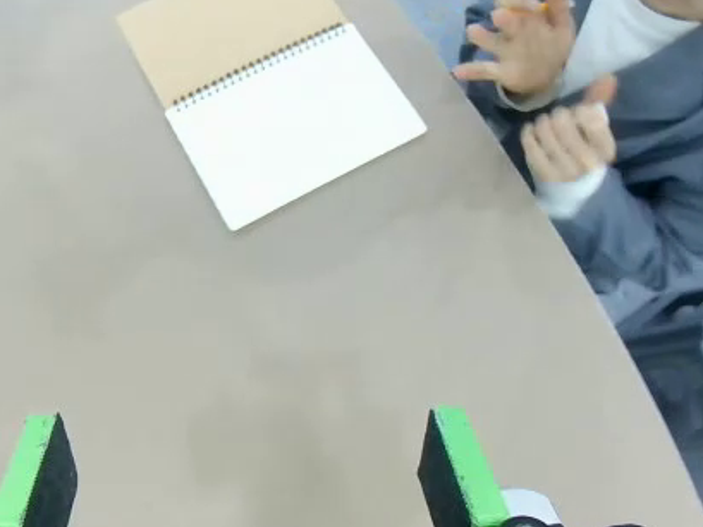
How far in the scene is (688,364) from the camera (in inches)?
43.61

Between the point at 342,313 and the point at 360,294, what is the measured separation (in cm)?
2.2

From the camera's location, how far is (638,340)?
1240mm

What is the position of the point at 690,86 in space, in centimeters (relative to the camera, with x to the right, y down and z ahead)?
(29.9, -15.5, 48.0)

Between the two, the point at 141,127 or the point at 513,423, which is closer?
the point at 513,423

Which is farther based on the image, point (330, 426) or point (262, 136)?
point (262, 136)

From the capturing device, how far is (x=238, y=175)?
557mm

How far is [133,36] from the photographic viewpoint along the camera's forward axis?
1.941 feet

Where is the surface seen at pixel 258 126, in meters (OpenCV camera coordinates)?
(-0.086, -0.129, 0.571)

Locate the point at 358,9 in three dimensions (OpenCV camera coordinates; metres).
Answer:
(0.010, -0.267, 0.621)

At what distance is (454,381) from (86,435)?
0.319 metres

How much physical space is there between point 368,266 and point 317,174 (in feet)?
0.319

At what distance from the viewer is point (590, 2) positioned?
0.534m

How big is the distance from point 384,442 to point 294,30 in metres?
0.407

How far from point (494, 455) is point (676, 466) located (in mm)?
191

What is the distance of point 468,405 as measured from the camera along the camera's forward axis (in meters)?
0.521

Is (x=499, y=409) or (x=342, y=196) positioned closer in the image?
(x=499, y=409)

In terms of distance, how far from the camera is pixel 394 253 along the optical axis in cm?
55.2

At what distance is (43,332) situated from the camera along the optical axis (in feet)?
1.663

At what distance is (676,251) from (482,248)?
0.759ft

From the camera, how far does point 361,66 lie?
597 millimetres
